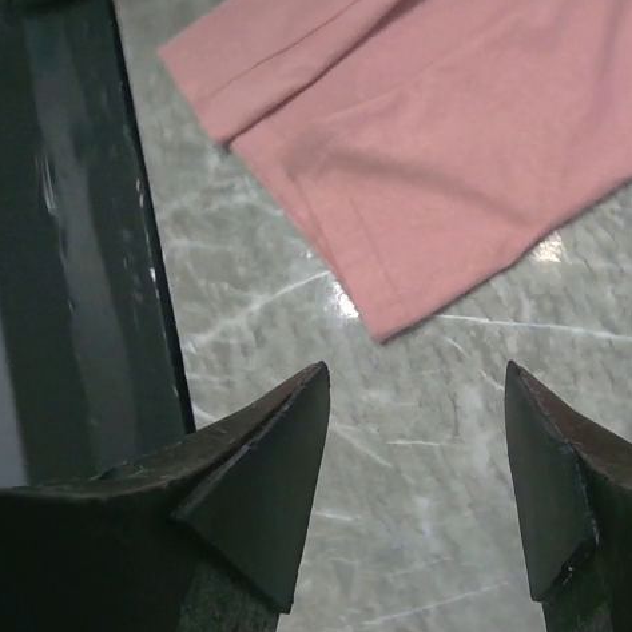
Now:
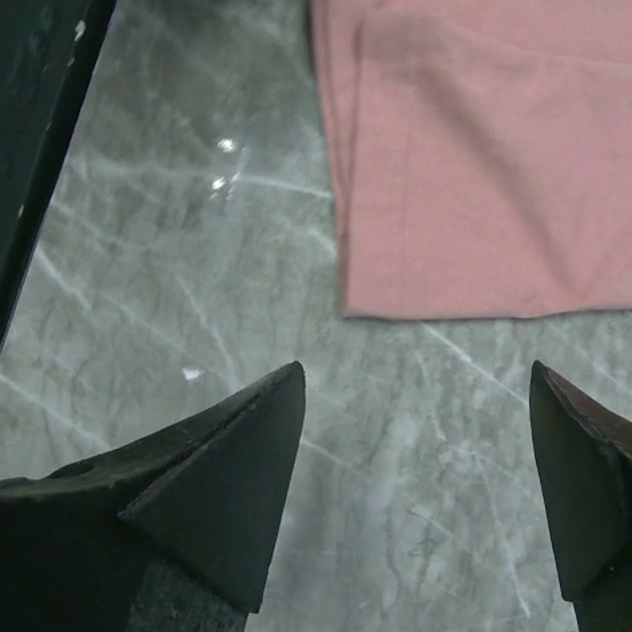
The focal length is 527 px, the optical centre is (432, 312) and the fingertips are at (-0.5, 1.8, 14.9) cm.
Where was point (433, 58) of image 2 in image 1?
[331, 145]
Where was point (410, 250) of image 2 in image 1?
[394, 272]
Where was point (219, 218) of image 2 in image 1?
[274, 328]
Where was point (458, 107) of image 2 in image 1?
[367, 161]
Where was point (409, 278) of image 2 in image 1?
[402, 291]
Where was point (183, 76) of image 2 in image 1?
[212, 260]
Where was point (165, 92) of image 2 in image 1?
[208, 277]
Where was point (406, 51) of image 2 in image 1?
[314, 154]
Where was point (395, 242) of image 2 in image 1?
[380, 274]
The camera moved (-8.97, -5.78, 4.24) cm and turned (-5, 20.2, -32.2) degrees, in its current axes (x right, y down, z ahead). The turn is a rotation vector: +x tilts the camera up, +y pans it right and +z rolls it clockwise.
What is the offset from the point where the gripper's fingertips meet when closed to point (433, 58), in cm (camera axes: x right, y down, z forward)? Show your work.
Match in image 1: (331, 145)
Lens distortion: small
Corrected for the turn = (331, 145) rotated by (5, -20.2, 32.2) degrees = (260, -14)
Shift in x = 260 − 433 = -173 px
Pixels from centre = 260 − 432 = -172 px
Depth = (focal length × move right − pixels from centre × move ahead) ÷ shift = (527 × (-8.97) − (-172) × 4.24) ÷ (-173) = (-4727.19 − (-729.28)) ÷ (-173) = -3997.91 ÷ (-173) = 23.1 cm
Right of the camera ≈ 0.0 cm
Down from the camera ≈ -11.3 cm
From the fingertips = (right, down, depth) − fingertips = (0.0, -11.3, 23.1) − (-0.5, 1.8, 14.9) = (0.5, -13.1, 8.2) cm
Between the fingers? no
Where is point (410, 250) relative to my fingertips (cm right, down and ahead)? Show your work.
Match in image 1: (394, 272)
Lens distortion: small
Corrected for the turn = (394, 272) rotated by (5, -20.2, 32.2) degrees = (248, 152)
Shift in x = 248 − 410 = -162 px
Pixels from centre = 248 − 432 = -184 px
Depth = (focal length × move right − pixels from centre × move ahead) ÷ shift = (527 × (-8.97) − (-184) × 4.24) ÷ (-162) = (-4727.19 − (-780.16)) ÷ (-162) = -3947.03 ÷ (-162) = 24.4 cm
Right of the camera = (x − centre x) × depth ÷ focal length = (410 − 432) × 24.4 ÷ 527 = -1.0 cm
Down from the camera = (y − centre y) × depth ÷ focal length = (250 − 312) × 24.4 ÷ 527 = -2.9 cm
From the fingertips = (right, down, depth) − fingertips = (-1.0, -2.9, 24.4) − (-0.5, 1.8, 14.9) = (-0.5, -4.7, 9.5) cm
Between the fingers? no
